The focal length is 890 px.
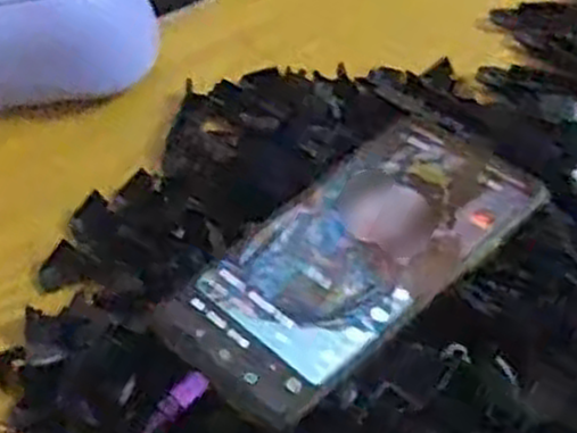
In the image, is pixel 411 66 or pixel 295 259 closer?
pixel 295 259

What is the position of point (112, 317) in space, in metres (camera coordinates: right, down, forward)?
(-0.076, 0.044, 0.379)

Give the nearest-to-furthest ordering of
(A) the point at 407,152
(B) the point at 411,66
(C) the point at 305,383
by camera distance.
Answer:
(C) the point at 305,383 < (A) the point at 407,152 < (B) the point at 411,66

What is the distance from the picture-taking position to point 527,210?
15.63 inches

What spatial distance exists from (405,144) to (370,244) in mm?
63

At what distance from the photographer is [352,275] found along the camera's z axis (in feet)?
1.229

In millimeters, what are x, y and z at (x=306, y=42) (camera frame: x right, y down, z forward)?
(10, -101, 523)

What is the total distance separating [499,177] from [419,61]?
12.9 cm

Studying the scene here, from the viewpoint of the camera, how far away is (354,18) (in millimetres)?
541

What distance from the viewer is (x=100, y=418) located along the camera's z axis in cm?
35.5

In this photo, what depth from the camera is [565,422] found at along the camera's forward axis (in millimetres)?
343

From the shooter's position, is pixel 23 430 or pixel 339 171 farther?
pixel 339 171

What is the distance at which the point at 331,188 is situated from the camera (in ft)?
1.349

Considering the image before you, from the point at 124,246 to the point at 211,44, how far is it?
0.511ft

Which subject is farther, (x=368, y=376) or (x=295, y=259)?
(x=295, y=259)

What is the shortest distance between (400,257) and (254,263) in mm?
60

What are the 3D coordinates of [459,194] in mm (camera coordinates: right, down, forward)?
(72, -9, 403)

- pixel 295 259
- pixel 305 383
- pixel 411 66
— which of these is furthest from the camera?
pixel 411 66

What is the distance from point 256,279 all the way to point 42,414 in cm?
10.5

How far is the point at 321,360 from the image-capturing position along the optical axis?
0.348 meters

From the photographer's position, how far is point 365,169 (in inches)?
16.40

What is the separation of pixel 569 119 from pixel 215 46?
0.191m

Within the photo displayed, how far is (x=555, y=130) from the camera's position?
1.538ft
